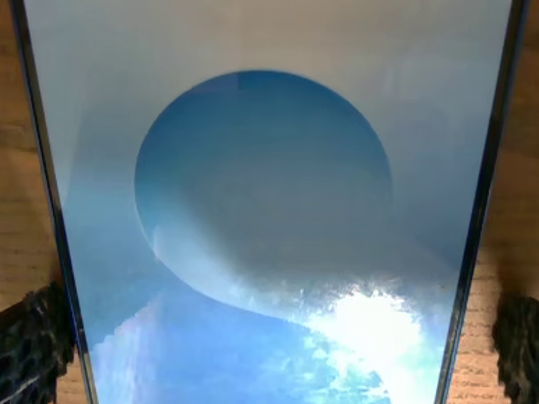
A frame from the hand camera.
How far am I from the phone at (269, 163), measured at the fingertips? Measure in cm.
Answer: about 4.0 cm
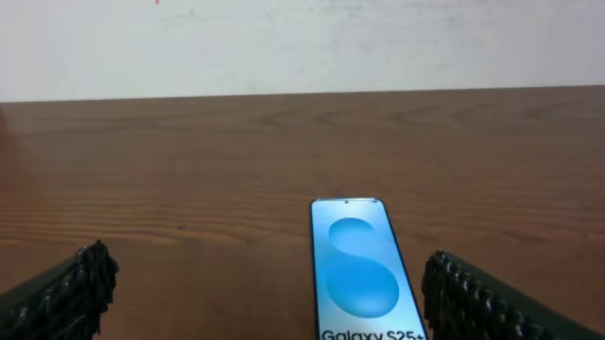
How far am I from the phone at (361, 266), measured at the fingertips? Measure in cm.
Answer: about 21.1 cm
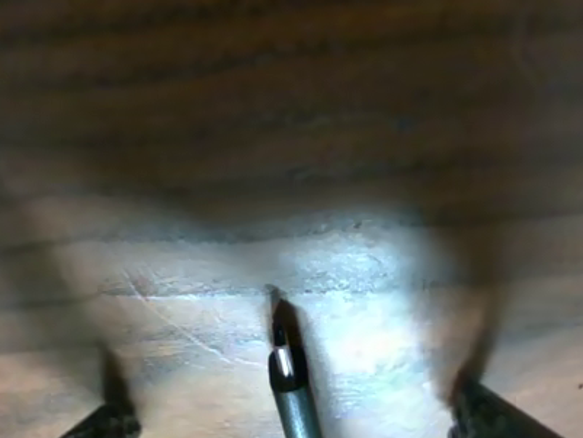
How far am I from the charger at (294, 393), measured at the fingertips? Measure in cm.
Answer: about 2.2 cm
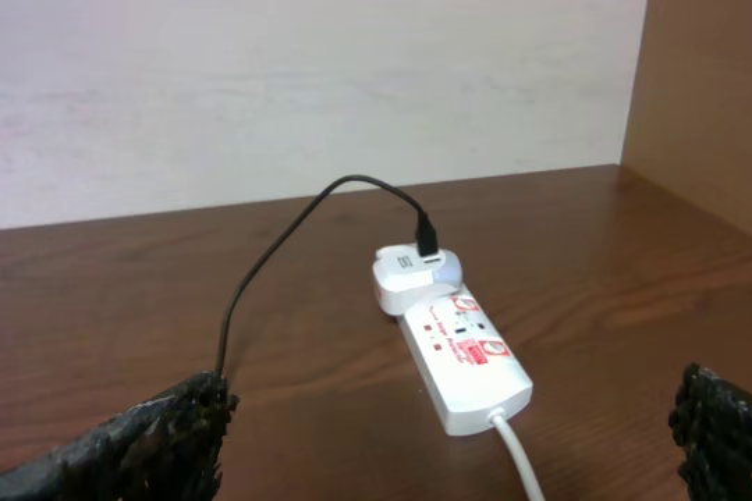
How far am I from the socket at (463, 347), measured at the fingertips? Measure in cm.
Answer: about 22.5 cm
